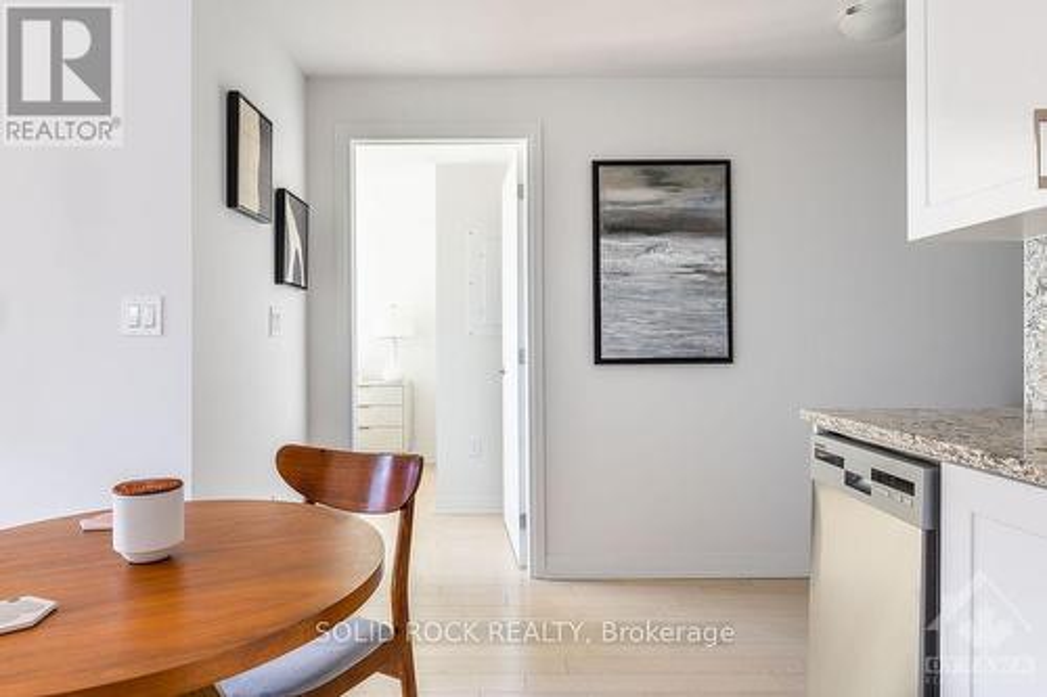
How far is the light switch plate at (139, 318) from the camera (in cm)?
182.7
